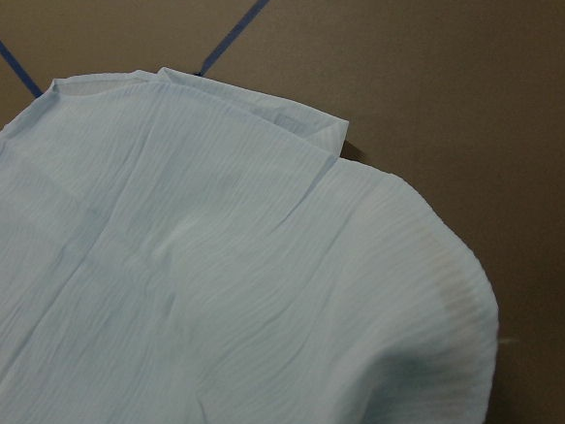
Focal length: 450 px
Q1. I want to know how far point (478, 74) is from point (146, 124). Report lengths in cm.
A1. 27.2 cm

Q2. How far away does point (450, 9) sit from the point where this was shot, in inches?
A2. 13.1 in

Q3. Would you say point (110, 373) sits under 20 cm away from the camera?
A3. no

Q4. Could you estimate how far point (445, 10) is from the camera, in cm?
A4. 33.4 cm

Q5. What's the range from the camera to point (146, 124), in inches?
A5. 15.8 in

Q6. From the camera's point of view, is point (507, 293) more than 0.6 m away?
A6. no

